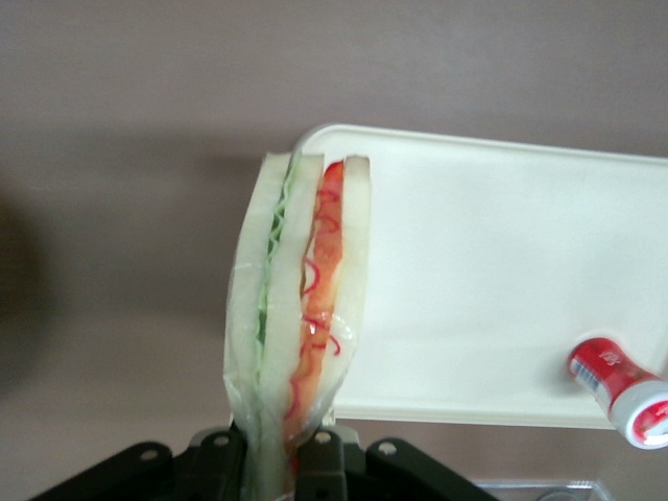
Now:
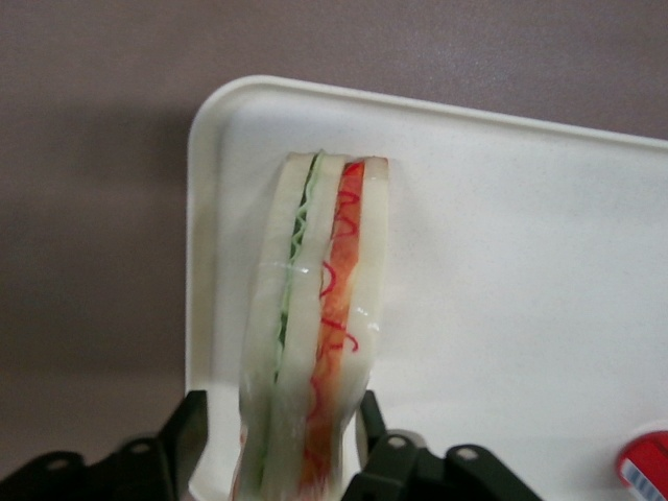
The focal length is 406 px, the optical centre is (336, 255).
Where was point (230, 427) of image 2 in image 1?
hidden
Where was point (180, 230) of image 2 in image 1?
hidden
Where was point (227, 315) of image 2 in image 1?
hidden
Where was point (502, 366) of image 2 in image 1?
[487, 299]
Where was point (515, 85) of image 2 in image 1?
[482, 119]
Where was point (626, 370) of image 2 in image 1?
[568, 296]
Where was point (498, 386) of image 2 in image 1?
[485, 313]
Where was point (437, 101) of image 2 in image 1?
[436, 132]
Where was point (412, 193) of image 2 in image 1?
[423, 189]
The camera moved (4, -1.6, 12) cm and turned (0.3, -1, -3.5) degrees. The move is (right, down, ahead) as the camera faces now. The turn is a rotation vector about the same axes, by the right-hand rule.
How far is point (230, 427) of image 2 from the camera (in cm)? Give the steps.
Match in image 1: hidden, so can't triangulate
Depth ≈ 24.6 cm
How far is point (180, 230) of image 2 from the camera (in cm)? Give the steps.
Match in image 1: hidden, so can't triangulate
Depth ≈ 20.7 cm
